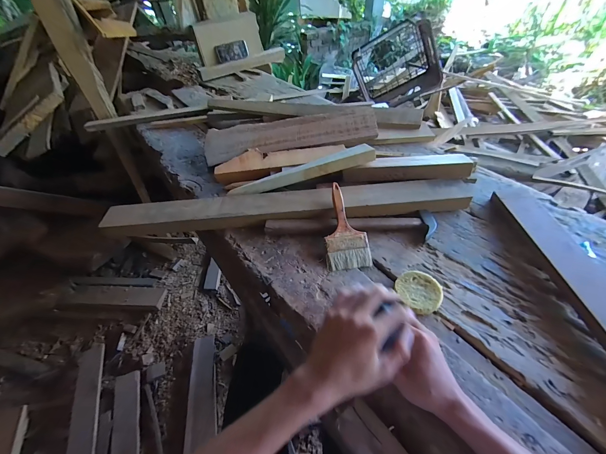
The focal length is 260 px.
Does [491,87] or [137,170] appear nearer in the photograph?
[137,170]

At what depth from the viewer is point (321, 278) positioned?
1.659 ft

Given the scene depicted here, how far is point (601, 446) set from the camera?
32.2cm

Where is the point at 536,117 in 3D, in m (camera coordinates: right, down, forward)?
(1.326, -0.624, 1.490)

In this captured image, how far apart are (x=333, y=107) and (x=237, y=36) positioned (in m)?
0.768

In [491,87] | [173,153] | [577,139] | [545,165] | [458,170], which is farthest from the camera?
[491,87]

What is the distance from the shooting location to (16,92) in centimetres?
103.8

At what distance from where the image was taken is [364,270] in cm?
52.2

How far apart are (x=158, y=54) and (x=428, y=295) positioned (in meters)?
2.217

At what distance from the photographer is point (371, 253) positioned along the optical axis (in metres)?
0.535

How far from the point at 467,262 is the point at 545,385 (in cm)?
21.0

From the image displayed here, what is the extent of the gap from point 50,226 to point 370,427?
1664mm

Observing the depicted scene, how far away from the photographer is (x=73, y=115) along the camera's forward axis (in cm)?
125.8

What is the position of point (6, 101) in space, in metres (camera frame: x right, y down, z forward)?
(-1.174, -0.495, 1.037)

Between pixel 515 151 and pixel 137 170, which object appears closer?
pixel 137 170

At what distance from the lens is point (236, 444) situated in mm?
292

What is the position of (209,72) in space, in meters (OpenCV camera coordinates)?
(-0.446, -0.738, 1.247)

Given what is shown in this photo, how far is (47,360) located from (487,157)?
223.8 cm

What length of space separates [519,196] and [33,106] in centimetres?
154.5

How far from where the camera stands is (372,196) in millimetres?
579

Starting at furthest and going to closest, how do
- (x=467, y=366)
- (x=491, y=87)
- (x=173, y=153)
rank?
(x=491, y=87)
(x=173, y=153)
(x=467, y=366)

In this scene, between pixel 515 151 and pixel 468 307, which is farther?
pixel 515 151

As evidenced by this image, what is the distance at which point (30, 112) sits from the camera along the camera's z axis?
0.951 metres
